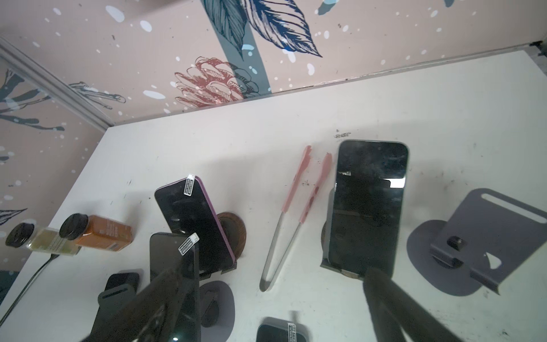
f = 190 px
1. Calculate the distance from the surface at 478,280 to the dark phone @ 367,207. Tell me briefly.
Straight line: 11.9 cm.
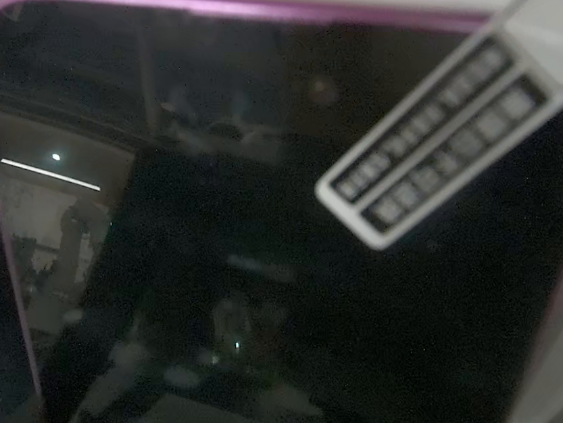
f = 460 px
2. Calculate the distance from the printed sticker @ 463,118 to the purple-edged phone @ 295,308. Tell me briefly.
Straight line: 3.0 cm.
